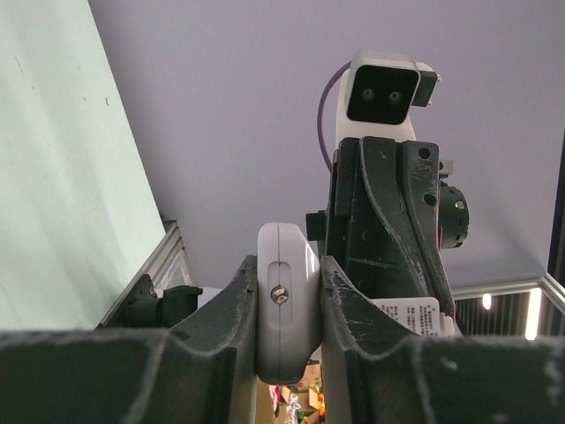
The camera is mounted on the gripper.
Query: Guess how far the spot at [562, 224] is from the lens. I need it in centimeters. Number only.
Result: 252.5
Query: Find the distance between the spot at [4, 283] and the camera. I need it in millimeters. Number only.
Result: 461
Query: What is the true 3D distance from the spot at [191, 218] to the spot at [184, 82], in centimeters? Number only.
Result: 31.9
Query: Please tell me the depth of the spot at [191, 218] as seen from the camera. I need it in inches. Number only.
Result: 37.1
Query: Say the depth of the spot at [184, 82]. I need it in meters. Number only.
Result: 0.809
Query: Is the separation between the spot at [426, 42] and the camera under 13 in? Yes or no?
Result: No.
